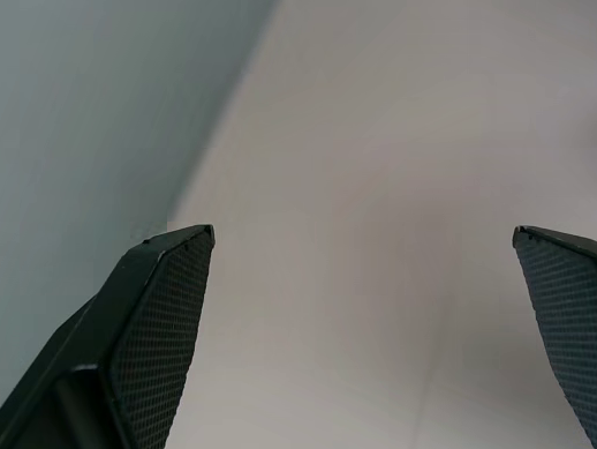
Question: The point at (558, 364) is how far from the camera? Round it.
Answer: 9 centimeters

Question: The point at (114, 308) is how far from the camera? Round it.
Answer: 7 centimeters

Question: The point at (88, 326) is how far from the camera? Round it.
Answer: 6 centimeters

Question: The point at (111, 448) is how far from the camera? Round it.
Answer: 7 centimeters

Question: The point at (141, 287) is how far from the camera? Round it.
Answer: 7 centimeters

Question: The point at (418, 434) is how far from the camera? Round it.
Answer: 31 centimeters

